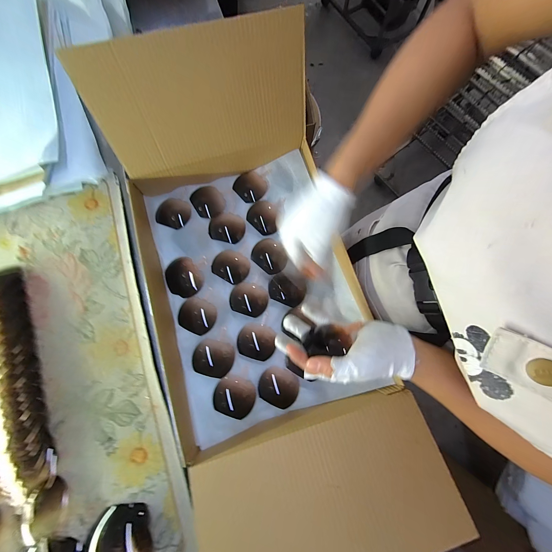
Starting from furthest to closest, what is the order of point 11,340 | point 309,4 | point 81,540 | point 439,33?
point 309,4 → point 11,340 → point 81,540 → point 439,33

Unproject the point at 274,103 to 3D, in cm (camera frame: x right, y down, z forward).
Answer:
(-0.2, -28.1, 38.9)

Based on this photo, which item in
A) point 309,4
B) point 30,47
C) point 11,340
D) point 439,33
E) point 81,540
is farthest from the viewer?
point 309,4

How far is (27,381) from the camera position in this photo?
0.333m

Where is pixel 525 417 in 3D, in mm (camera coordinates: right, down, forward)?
(169, 96, 161)

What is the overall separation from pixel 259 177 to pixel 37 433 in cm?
51.7

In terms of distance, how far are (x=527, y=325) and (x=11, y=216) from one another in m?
0.667

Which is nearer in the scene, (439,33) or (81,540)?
(439,33)

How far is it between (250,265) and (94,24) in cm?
61.4

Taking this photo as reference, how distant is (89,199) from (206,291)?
0.252 metres

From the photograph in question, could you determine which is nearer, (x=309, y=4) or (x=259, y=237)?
(x=259, y=237)

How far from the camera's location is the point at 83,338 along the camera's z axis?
13.86 inches

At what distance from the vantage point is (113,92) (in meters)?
0.323

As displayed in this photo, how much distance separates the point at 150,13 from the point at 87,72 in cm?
87.0

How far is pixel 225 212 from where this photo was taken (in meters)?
0.457

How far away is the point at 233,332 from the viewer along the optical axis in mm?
412

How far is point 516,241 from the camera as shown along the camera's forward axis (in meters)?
0.146

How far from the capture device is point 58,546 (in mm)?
295

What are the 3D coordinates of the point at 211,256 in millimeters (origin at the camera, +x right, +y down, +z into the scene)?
(-119, -35, 441)

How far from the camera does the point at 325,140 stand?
4.663 ft

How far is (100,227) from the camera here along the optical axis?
1.291 feet

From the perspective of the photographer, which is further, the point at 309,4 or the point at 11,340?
the point at 309,4

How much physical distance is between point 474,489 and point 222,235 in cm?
126.2
